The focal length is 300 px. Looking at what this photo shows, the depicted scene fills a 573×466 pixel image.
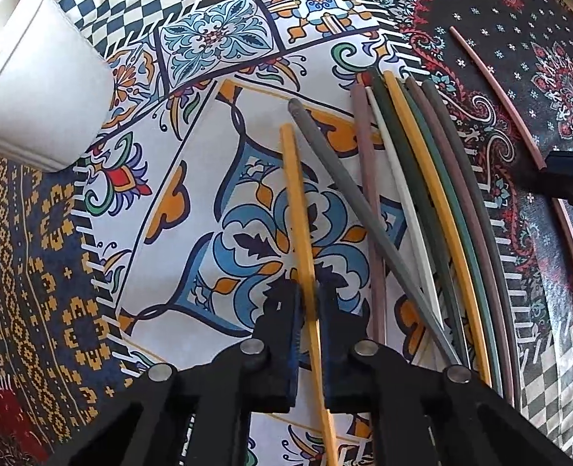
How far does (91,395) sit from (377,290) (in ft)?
0.577

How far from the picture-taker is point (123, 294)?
13.6cm

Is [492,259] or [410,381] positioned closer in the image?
[410,381]

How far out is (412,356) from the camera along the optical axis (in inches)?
4.81

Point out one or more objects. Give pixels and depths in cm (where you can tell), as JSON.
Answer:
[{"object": "patterned tablecloth", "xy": [34, 251]}, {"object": "yellow chopstick", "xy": [298, 212], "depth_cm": 12.8}, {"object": "grey stick", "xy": [359, 212], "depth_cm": 12.7}]

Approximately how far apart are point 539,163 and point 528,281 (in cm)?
6.7

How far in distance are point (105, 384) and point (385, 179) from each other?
7.43 inches

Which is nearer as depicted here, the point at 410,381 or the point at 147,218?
the point at 410,381

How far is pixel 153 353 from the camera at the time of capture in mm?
132

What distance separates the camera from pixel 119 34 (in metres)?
0.151

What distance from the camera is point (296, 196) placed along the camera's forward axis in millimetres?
129

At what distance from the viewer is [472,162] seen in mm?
128

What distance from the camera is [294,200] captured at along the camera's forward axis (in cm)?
12.8

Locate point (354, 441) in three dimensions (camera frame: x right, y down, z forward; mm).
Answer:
(31, 105, 120)

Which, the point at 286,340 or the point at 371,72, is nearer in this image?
the point at 286,340

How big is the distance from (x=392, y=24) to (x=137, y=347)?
23.1cm

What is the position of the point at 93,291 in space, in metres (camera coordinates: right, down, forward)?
(-0.106, 0.033, 0.138)

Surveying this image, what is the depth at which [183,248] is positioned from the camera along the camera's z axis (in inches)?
5.31
